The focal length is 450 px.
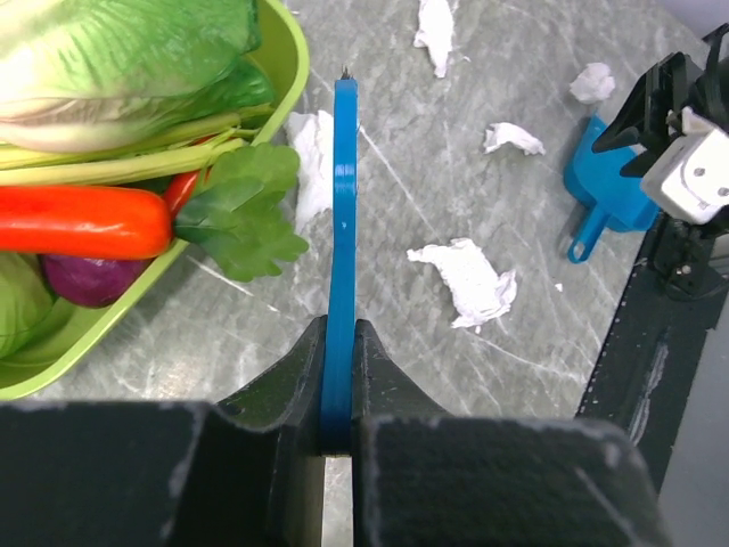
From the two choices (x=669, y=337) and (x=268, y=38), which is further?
(x=669, y=337)

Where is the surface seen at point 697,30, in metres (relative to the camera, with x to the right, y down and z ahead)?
(0.456, -0.336, 0.603)

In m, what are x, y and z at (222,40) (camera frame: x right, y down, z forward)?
(-0.079, -0.132, 0.248)

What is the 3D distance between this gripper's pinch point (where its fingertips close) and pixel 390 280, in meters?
0.267

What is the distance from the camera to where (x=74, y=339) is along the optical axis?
13.15 inches

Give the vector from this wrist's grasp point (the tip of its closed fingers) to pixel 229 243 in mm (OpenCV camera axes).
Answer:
(-83, -40, 147)

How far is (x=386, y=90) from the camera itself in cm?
44.6

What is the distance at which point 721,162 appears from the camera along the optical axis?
0.256 m

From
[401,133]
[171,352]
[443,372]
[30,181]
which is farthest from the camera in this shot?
[401,133]

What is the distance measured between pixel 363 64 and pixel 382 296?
23.4cm

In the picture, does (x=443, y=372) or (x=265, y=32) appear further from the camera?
(x=443, y=372)

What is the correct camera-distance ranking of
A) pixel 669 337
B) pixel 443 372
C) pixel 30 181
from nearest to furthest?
pixel 30 181 → pixel 443 372 → pixel 669 337

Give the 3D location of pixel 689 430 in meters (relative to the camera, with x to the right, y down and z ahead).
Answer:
(0.350, 0.165, 0.472)

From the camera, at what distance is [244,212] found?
0.305 meters

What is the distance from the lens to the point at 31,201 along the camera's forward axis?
0.820 ft

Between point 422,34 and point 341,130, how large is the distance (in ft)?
1.211

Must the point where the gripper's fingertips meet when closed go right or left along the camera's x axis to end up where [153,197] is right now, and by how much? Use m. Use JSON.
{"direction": "left", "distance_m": 0.124}

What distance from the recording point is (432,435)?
3.4 cm

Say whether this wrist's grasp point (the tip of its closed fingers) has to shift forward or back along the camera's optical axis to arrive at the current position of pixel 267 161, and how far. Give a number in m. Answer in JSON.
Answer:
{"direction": "forward", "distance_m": 0.156}

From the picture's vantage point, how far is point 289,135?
0.403m

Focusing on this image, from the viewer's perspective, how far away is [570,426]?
36 millimetres

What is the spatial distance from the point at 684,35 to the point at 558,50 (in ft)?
0.681

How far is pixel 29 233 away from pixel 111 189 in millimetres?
49

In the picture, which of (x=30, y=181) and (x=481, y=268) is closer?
(x=30, y=181)

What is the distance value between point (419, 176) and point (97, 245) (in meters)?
0.290

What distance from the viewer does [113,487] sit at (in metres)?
0.032

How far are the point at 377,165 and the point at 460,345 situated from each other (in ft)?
0.621
